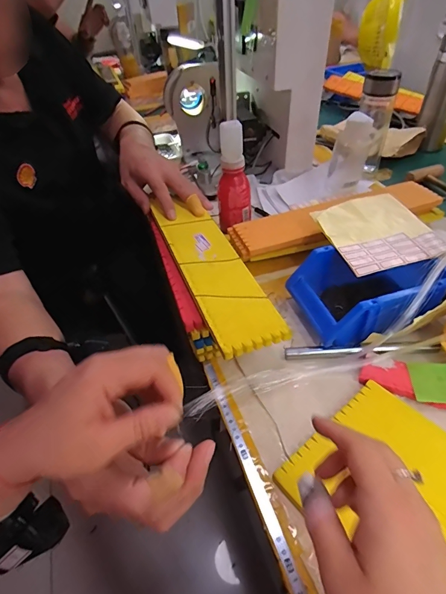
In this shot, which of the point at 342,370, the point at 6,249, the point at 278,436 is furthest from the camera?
the point at 6,249

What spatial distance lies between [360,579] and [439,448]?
0.23m

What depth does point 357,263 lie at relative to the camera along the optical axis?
46.3 cm

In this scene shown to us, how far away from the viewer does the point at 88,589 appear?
88.3 cm

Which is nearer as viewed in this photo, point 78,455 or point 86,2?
point 78,455

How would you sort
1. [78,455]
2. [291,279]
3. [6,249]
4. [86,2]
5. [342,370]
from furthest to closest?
[86,2] → [6,249] → [291,279] → [342,370] → [78,455]

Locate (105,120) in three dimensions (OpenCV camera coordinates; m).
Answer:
(-0.268, -0.402, 0.828)

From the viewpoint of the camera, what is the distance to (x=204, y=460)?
27.0 cm

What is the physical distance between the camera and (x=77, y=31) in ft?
5.04

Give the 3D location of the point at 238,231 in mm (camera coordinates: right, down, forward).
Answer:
(25, -107, 588)

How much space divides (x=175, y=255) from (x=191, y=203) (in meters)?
0.12

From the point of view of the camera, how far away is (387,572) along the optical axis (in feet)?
0.58

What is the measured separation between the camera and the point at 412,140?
0.84 metres

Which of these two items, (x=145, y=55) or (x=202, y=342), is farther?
(x=145, y=55)

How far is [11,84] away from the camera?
2.222 ft

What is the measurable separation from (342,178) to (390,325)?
428 millimetres

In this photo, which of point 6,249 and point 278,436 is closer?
point 278,436

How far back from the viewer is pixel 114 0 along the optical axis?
1585 mm

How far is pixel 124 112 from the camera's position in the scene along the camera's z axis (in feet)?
2.71

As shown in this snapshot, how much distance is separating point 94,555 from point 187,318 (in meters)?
0.85

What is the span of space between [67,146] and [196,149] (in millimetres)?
295

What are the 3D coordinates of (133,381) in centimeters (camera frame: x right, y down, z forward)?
(-6.1, 5.8, 24.6)
